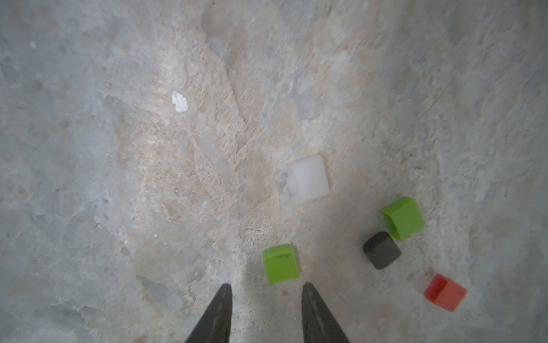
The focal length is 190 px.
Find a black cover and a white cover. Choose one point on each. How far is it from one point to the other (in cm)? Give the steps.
Black cover: at (382, 250), depth ≈ 11.3 cm
White cover: at (308, 180), depth ≈ 10.3 cm
Difference across the image ≈ 5.9 cm
Depth difference = 11.3 − 10.3 = 1.0 cm
Distance = √(difference across the image² + depth difference²) = √(5.9² + 1.0²) = 6.0 cm
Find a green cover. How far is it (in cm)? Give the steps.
Location: (279, 264)
Opposite edges: (265, 267), (296, 259)
Size in the image = √((296 − 265)² + (267 − 259)²) = 32 px
Actual size ≈ 1.8 cm
Distance from the camera = focal length × actual size / size in the image = 190 × 1.8 / 32 = 10.7 cm
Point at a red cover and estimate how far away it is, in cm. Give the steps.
Location: (445, 292)
Opposite edges: (437, 305), (452, 281)
Size in the image = √((452 − 437)² + (305 − 281)²) = 28 px
Actual size ≈ 1.7 cm
Distance from the camera = focal length × actual size / size in the image = 190 × 1.7 / 28 = 11.5 cm
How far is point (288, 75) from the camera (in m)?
0.10
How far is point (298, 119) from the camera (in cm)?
10.5
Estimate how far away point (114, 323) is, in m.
0.12
